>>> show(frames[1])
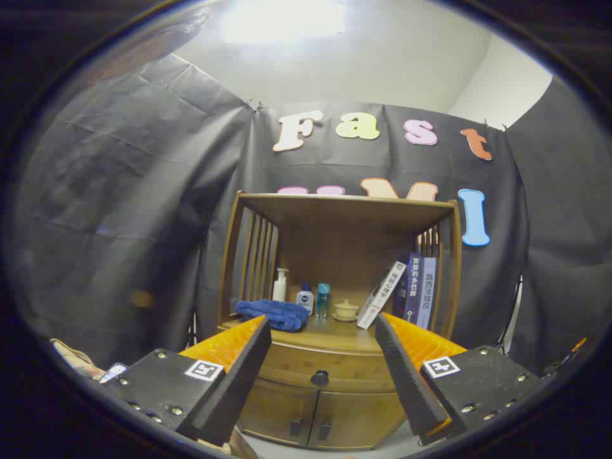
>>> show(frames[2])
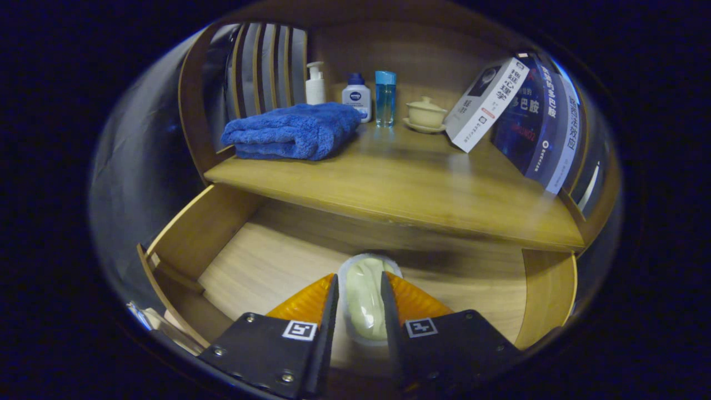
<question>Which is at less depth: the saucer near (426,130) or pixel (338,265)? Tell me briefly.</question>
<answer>I'd say pixel (338,265).</answer>
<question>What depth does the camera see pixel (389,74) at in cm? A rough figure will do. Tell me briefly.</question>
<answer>Maybe 24 cm.</answer>
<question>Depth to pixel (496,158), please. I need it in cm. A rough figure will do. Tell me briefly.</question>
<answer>Pixel (496,158) sits about 24 cm away.</answer>
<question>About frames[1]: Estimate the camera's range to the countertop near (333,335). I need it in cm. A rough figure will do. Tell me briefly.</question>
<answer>Close to 46 cm.</answer>
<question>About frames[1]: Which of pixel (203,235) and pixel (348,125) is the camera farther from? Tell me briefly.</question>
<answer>It would be pixel (348,125).</answer>
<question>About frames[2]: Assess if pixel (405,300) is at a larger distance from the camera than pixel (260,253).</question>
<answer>No</answer>
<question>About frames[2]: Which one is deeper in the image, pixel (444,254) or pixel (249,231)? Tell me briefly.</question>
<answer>Pixel (249,231) lies farther out.</answer>
